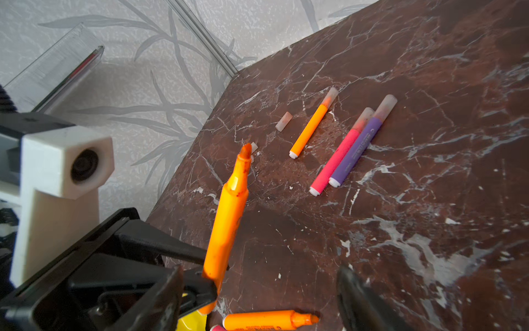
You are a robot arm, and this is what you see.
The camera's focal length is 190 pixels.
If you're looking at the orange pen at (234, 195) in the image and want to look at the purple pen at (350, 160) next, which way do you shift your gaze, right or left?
right

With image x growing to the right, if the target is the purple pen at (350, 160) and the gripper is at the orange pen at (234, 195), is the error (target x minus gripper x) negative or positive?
positive

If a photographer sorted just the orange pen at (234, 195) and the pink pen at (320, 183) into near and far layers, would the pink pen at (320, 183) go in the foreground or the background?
the background

